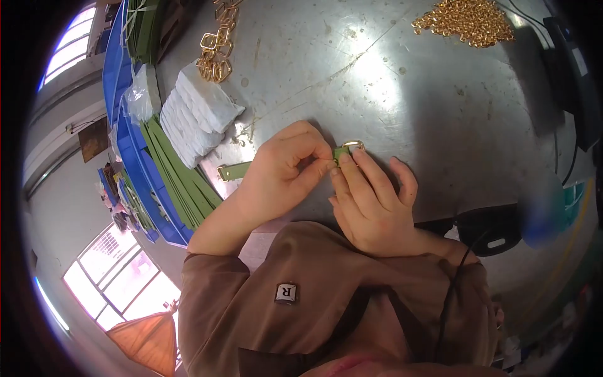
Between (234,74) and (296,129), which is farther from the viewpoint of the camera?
(234,74)

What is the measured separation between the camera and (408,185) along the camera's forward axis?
0.201 m

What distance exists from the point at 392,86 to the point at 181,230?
2.008ft

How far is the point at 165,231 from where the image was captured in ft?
2.104

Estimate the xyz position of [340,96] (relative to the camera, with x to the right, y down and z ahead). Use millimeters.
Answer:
(25, -106, 206)

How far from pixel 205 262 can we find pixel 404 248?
11.63 inches

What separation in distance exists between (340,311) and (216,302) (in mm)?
152

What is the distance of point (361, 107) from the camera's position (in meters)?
0.204

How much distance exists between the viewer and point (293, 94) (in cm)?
22.5

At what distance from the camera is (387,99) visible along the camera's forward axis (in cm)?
18.9

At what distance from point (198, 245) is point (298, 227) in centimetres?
17.2

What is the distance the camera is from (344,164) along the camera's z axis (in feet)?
0.737

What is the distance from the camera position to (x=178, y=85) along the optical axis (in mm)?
239

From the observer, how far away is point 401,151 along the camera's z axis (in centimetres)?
21.4

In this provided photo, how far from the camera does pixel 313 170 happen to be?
0.219m

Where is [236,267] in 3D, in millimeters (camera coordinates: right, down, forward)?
(-126, 122, 257)

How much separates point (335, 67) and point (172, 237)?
89.2cm

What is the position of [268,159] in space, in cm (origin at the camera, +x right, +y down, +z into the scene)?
(-5.1, -2.8, 19.0)

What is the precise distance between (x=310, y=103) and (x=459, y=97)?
17.9cm
